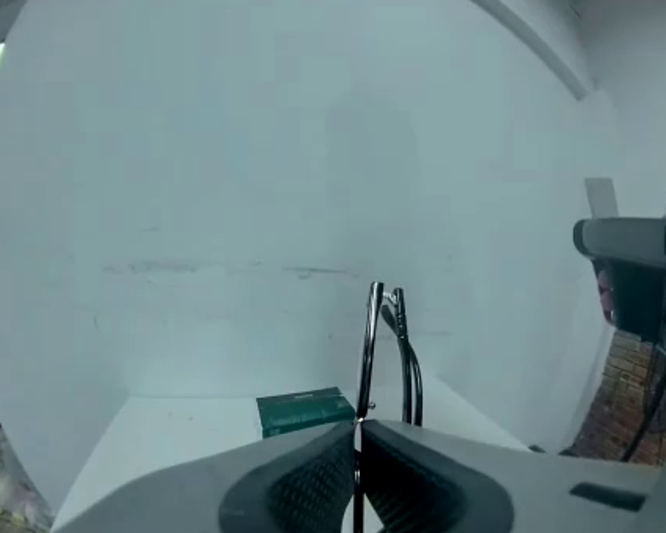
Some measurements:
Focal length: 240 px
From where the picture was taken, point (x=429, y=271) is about 58.0cm away.
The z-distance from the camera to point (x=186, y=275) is 43.3cm.
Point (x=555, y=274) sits 76.6cm from the camera.
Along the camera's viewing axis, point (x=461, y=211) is 59.7cm out.
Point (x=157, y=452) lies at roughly 28.2cm from the camera.
